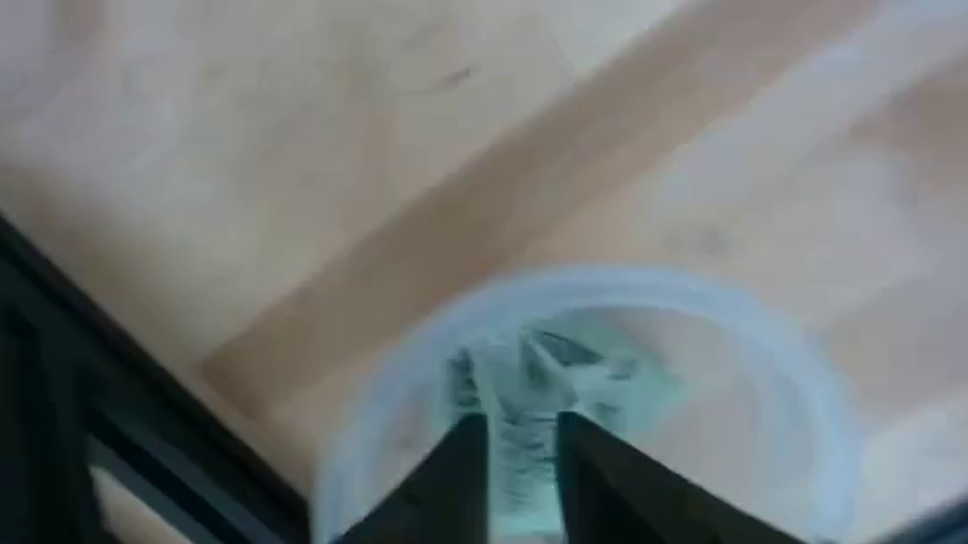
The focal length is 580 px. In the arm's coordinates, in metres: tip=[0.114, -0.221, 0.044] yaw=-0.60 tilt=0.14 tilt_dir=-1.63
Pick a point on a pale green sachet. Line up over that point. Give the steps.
Pale green sachet: at (525, 483)
Spot straight below the gripper: (494, 343)
Gap right in the picture: about 0.006 m
Gap up in the picture: about -0.028 m
Picture right, in the arm's axes = (cos(yaw), sin(yaw)) = (cos(-0.60), sin(-0.60)) = (0.825, -0.565)
Picture up, in the arm's axes = (-sin(yaw), cos(yaw)) = (0.565, 0.825)
Move = gap right * picture right + gap up * picture up = 0.006 * (0.825, -0.565) + (-0.028) * (0.565, 0.825) = (-0.011, -0.026) m
Target = tip + move = (0.114, -0.221) + (-0.011, -0.026) = (0.103, -0.247) m
Length of the move = sqrt((-0.011)^2 + (-0.026)^2) = 0.028 m
Lined up before the move (within 0.02 m)? 0.028 >= 0.02, so no
